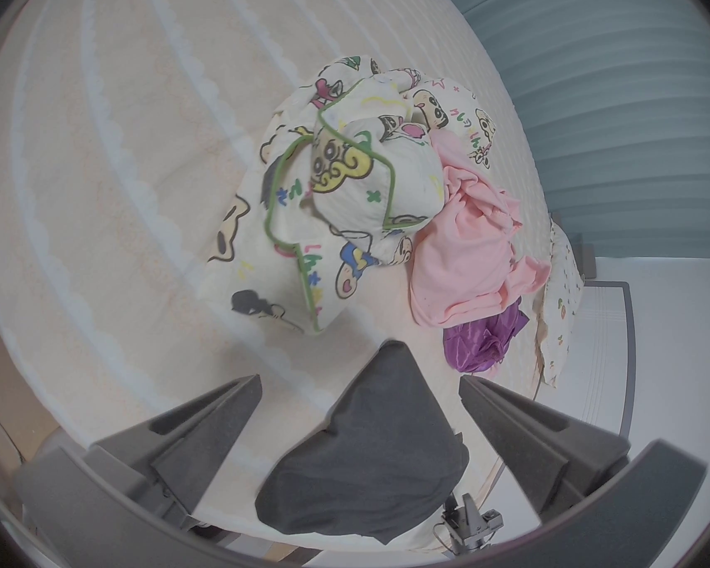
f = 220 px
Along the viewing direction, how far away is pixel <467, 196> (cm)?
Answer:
Somewhere near 17.8cm.
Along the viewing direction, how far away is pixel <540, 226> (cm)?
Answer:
Somewhere near 65.1cm.
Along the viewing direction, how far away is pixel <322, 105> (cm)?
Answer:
Somewhere near 12.2cm.
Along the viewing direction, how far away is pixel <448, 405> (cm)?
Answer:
Somewhere near 28.7cm.
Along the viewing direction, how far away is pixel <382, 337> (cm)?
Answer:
Somewhere near 20.6cm.
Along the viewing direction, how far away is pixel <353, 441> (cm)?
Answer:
Somewhere near 15.8cm.
